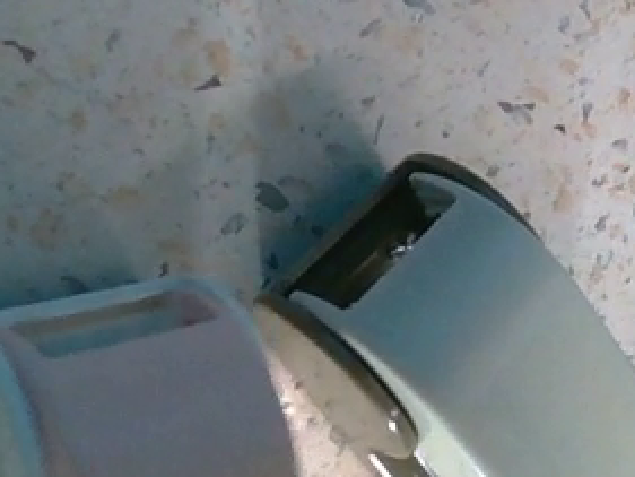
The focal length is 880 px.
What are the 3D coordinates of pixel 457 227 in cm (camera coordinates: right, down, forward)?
(1.5, -0.1, 9.5)

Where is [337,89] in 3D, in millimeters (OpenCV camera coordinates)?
(2, -18, 112)

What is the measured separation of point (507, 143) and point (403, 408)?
0.050 metres

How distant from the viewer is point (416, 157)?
10.5cm

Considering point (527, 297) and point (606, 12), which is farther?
point (606, 12)

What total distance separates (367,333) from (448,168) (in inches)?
0.91

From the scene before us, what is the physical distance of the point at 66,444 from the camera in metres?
0.069

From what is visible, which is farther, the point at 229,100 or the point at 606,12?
the point at 606,12

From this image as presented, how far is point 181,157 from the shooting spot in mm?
103

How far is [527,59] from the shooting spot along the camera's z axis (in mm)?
127

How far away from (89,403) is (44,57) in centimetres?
4.0

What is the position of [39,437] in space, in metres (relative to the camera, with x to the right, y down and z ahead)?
(-0.023, 0.017, 0.071)

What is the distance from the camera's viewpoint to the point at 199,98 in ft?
0.336

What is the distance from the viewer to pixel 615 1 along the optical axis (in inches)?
5.24

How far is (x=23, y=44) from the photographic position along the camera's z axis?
3.59 inches

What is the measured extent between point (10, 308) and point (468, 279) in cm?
4.9

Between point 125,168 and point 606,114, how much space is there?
0.250ft

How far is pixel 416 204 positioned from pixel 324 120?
0.058ft

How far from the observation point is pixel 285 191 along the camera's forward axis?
11.1 centimetres

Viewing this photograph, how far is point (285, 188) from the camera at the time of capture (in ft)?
0.364
